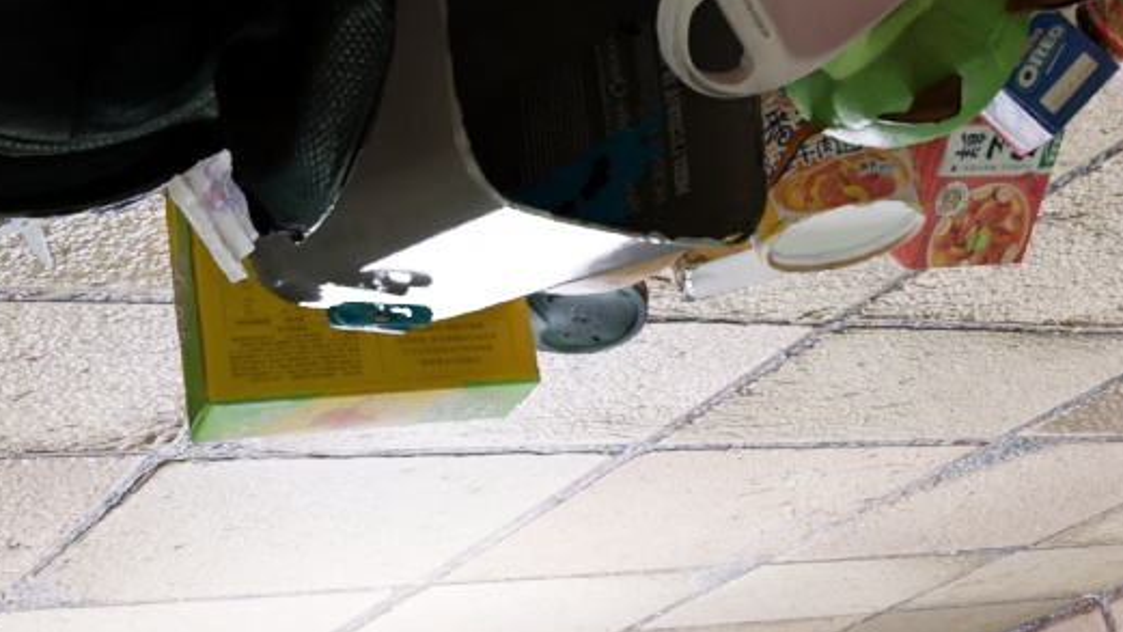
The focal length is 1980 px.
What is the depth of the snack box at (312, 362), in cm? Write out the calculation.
Edges: (177, 322), (531, 324)
Real size ≈ 21.8 cm
Size in pixels = √((531 − 177)² + (324 − 322)²) = 354 px
Depth = focal length × real size / size in pixels = 1980 × 21.8 / 354 = 121.9 cm
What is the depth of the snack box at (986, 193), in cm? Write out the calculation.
Edges: (909, 152), (1058, 152)
Real size ≈ 10.1 cm
Size in pixels = 1058 − 909 = 149 px
Depth = focal length × real size / size in pixels = 1980 × 10.1 / 149 = 134.2 cm
